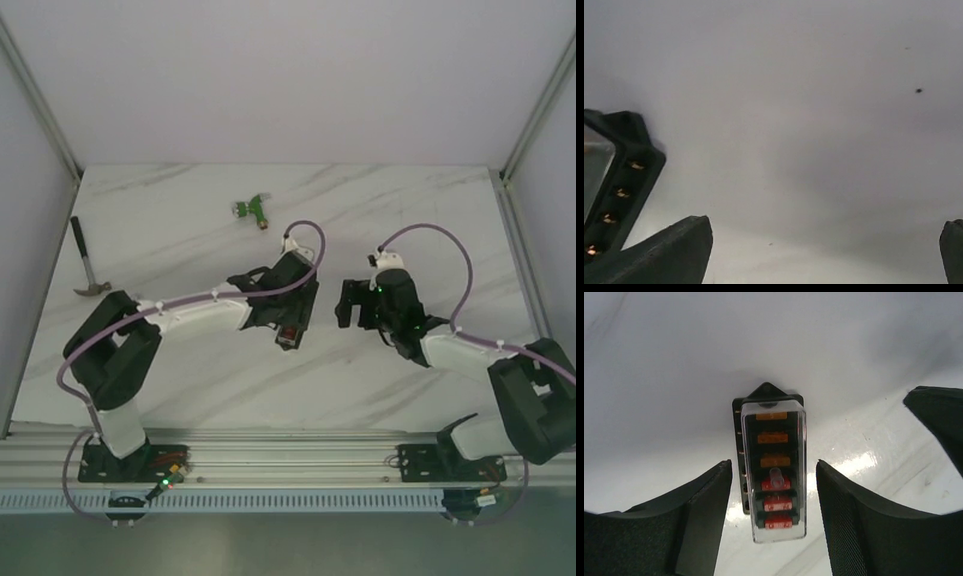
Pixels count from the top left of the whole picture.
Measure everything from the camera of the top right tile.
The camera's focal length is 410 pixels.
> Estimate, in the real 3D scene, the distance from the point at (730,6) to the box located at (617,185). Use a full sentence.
distance from the point at (730,6) to the box located at (617,185) is roughly 10 centimetres
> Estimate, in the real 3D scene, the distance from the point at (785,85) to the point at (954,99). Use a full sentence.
distance from the point at (785,85) to the point at (954,99) is roughly 8 centimetres
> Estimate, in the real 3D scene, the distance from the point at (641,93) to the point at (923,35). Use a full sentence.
distance from the point at (641,93) to the point at (923,35) is roughly 14 centimetres
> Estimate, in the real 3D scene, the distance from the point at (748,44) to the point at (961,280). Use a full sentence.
distance from the point at (748,44) to the point at (961,280) is roughly 14 centimetres
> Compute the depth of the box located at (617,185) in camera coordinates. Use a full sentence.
The box located at (617,185) appears at a camera distance of 20 centimetres.
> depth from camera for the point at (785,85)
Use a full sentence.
Relative to the camera, the point at (785,85) sits at a depth of 19 centimetres.
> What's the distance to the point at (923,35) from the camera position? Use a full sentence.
The range from the camera to the point at (923,35) is 17 centimetres.
